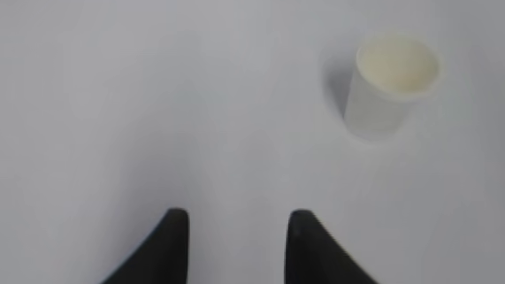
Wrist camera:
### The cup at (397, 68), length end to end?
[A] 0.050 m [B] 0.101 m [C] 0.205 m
B

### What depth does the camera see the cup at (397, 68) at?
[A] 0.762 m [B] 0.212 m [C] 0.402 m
C

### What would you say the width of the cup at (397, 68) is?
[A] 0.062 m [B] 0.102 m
A

